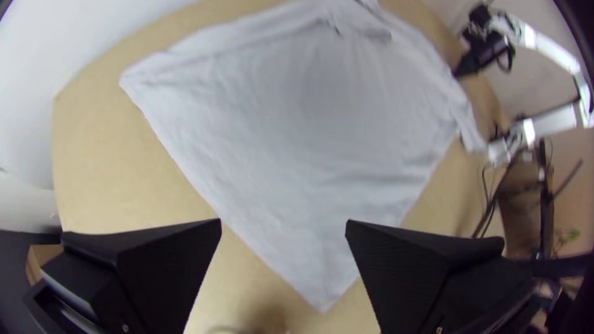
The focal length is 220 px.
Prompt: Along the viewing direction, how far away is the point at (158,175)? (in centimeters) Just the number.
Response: 26.9

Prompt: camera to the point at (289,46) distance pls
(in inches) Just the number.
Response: 13.5

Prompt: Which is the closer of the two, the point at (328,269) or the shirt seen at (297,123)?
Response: point at (328,269)

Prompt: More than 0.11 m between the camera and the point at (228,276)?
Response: yes

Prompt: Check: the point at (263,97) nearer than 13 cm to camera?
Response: no

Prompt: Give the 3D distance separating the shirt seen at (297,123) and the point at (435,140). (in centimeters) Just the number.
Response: 27.6

